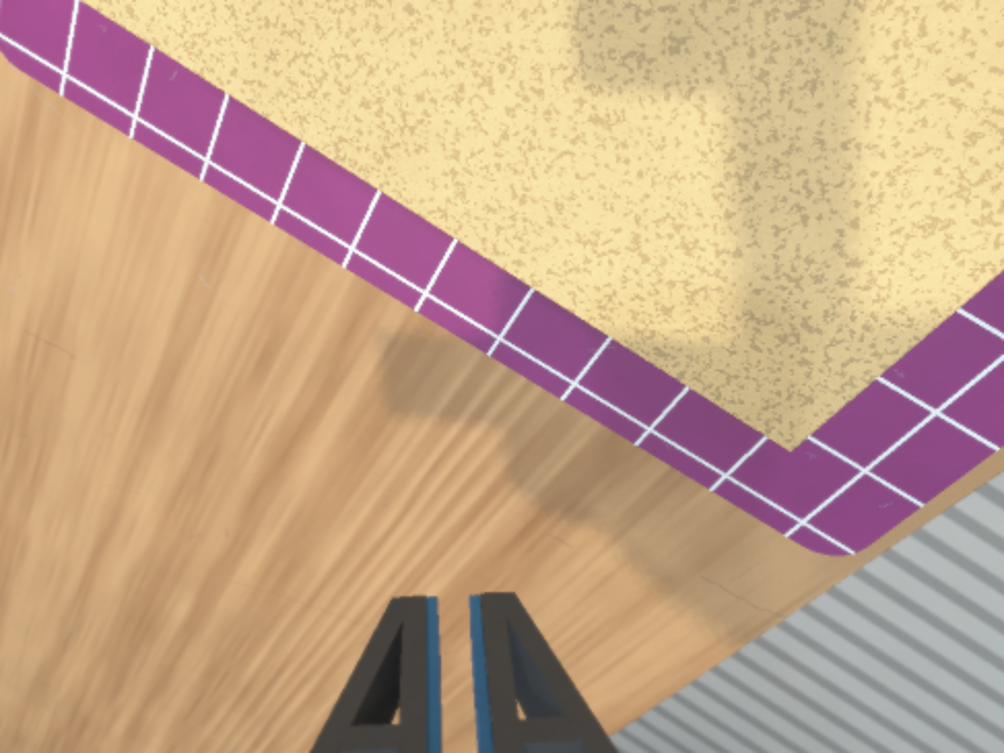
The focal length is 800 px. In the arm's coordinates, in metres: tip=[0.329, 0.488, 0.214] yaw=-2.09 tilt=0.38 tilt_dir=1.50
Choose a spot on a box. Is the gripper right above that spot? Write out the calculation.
Box: pixel (650, 31)
Spot straight below the gripper: (593, 243)
Error right in the image ≈ 0.014 m
Error up in the image ≈ 0.063 m
Image right, in the arm's axes = (cos(yaw), sin(yaw)) = (cos(-2.09), sin(-2.09)) = (-0.496, -0.868)
Image up, in the arm's axes = (-sin(yaw), cos(yaw)) = (0.868, -0.496)
Move = error right * image right + error up * image up = 0.014 * (-0.496, -0.868) + 0.063 * (0.868, -0.496) = (0.048, -0.043) m
Goal = tip + move = (0.329, 0.488) + (0.048, -0.043) = (0.377, 0.445) m
Length of the move = sqrt(0.048^2 + (-0.043)^2) = 0.064 m
Lined up (within 0.02 m)? 0.064 >= 0.02, so no
